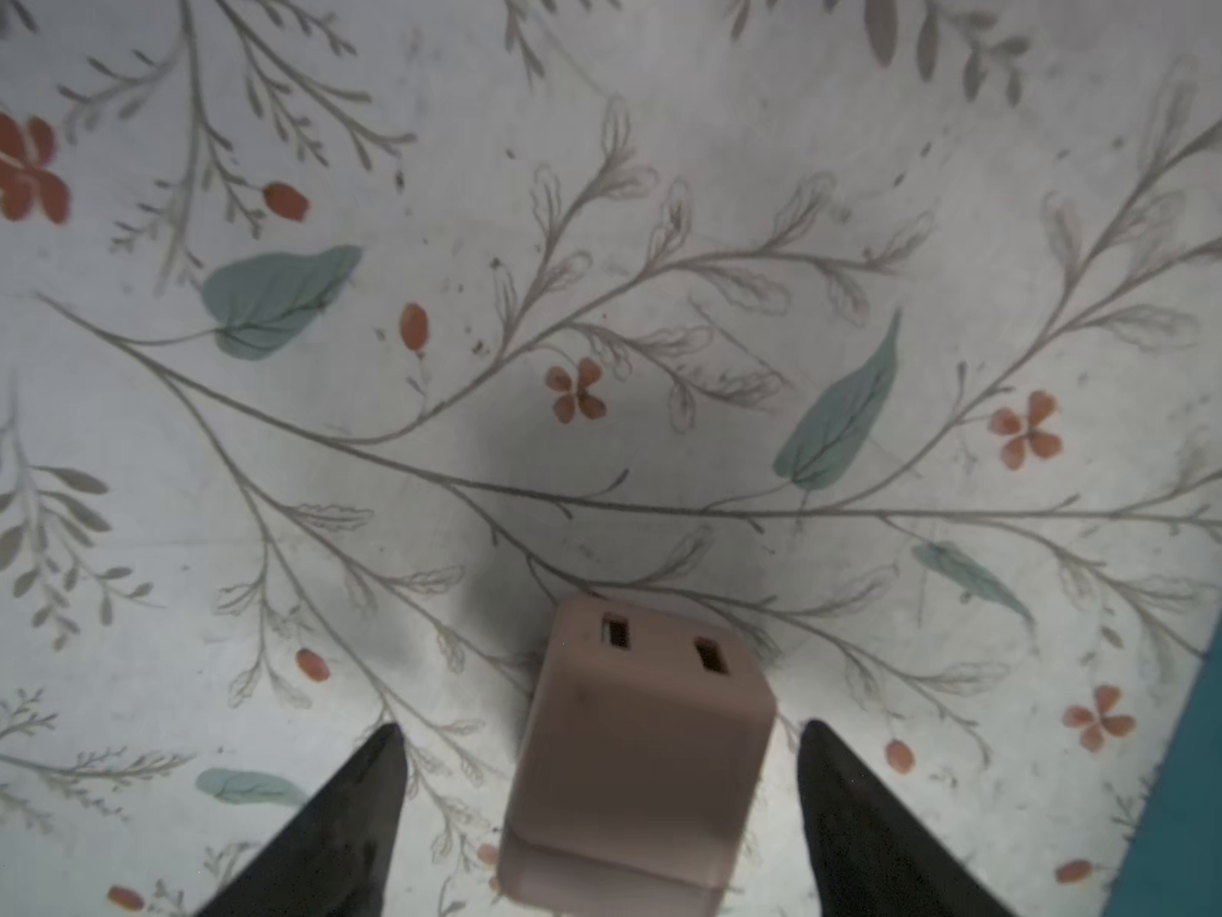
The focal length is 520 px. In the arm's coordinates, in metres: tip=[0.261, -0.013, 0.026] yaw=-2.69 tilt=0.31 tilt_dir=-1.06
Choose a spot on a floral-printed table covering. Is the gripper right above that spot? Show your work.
Floral-printed table covering: pixel (816, 322)
Going straight down, the gripper lands at: (596, 756)
Error right in the picture: about 0.042 m
Error up in the picture: about 0.073 m
Picture right, in the arm's axes = (cos(yaw), sin(yaw)) = (cos(-2.69), sin(-2.69)) = (-0.900, -0.436)
Picture up, in the arm's axes = (-sin(yaw), cos(yaw)) = (0.436, -0.900)
Move = error right * picture right + error up * picture up = 0.042 * (-0.900, -0.436) + 0.073 * (0.436, -0.900) = (-0.006, -0.084) m
New position = tip + move = (0.261, -0.013) + (-0.006, -0.084) = (0.255, -0.097) m
Length of the move = sqrt((-0.006)^2 + (-0.084)^2) = 0.084 m
Lined up (within 0.02 m)? 0.084 >= 0.02, so no
